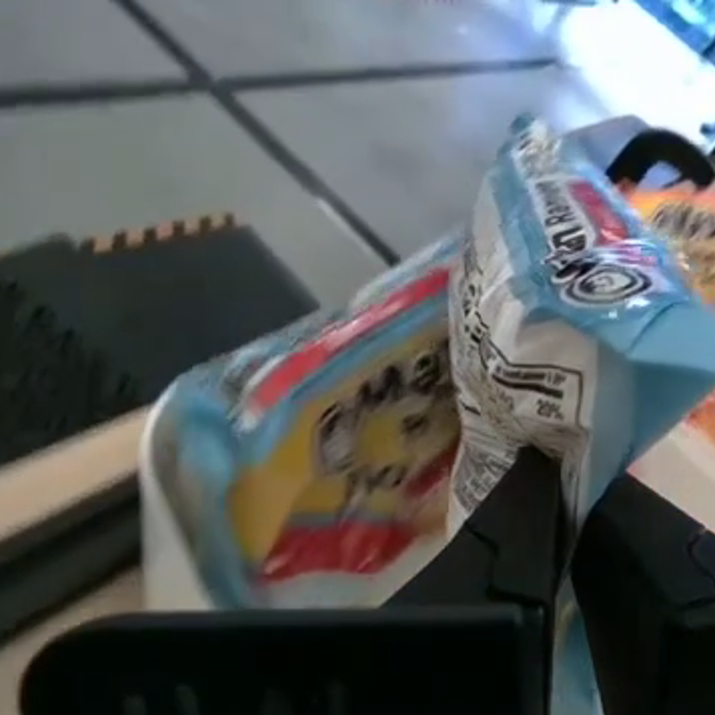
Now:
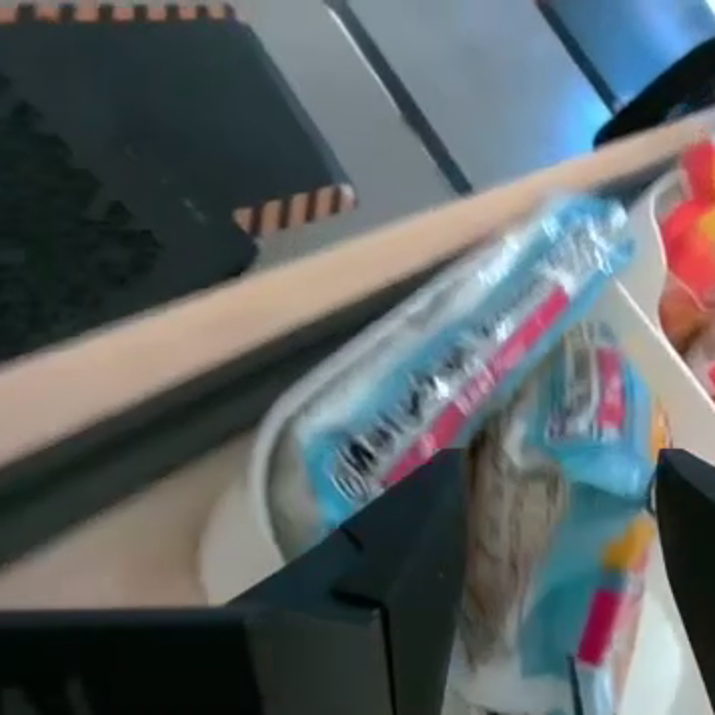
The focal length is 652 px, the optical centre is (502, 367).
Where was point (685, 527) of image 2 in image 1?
on the gripper
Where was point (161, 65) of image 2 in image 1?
[169, 271]
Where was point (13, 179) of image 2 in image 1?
[31, 372]
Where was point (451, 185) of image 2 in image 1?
hidden
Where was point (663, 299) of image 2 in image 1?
hidden
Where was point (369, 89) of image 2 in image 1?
[360, 257]
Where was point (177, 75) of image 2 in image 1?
[184, 277]
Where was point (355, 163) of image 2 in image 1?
hidden
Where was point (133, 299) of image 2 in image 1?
hidden
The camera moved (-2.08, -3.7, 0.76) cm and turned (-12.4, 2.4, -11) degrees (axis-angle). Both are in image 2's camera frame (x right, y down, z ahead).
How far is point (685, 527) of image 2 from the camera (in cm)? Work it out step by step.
Same point in image 1: it moves with the camera, so can't triangulate
Depth by eye ≈ 9.2 cm
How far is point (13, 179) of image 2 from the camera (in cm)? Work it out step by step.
Same point in image 1: (31, 372)
Lens distortion: too large to triangulate
Depth by eye ≈ 44.1 cm
